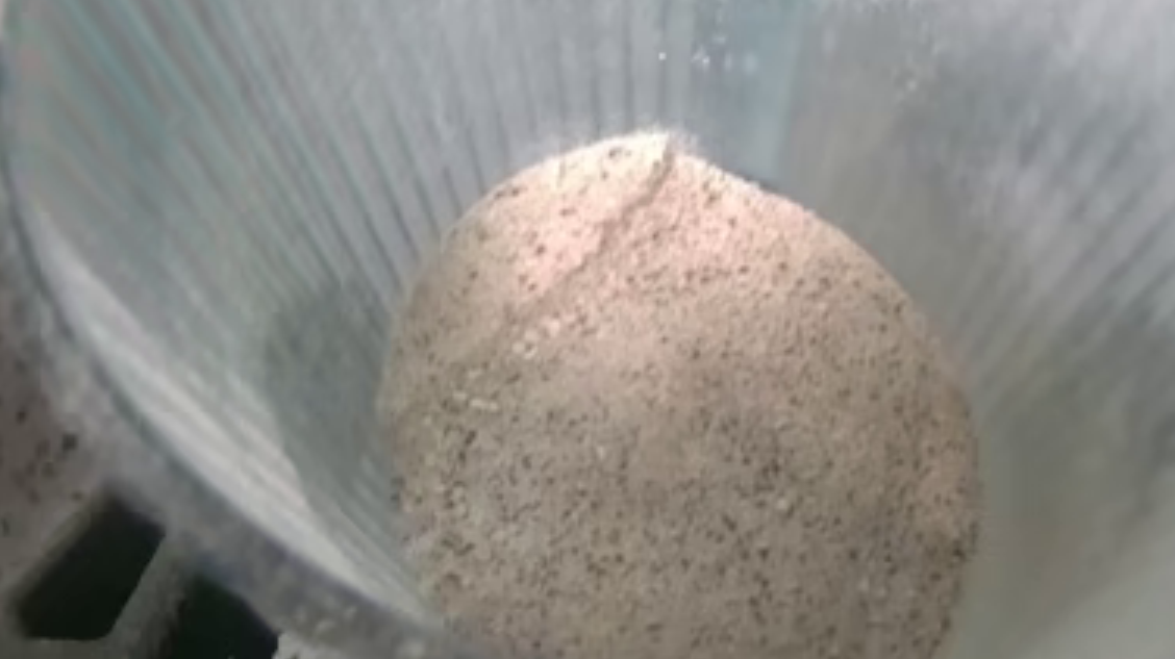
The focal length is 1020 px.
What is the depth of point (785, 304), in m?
0.162
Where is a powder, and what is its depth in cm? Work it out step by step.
Pixel: (673, 407)
Edges: (394, 331), (972, 523)
Span in the image = sqrt((972 - 394)^2 + (523 - 331)^2) = 609 px
Physical span: about 9.1 cm
Depth = focal length * physical span / span in the image = 1020 * 9.1 / 609 = 15.2 cm
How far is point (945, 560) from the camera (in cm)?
14.6
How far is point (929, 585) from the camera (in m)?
0.145
